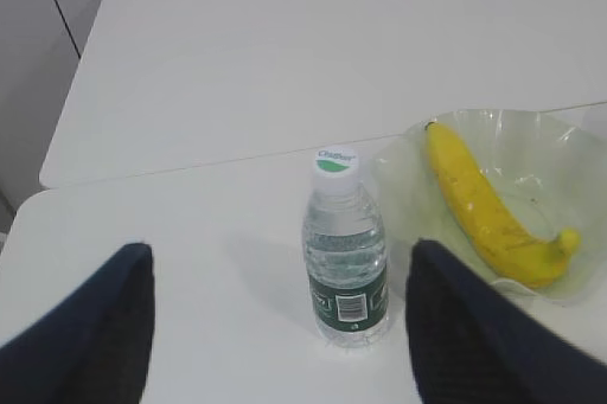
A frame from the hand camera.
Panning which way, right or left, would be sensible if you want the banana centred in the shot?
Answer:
right
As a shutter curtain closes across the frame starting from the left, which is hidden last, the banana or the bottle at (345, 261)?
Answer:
the banana
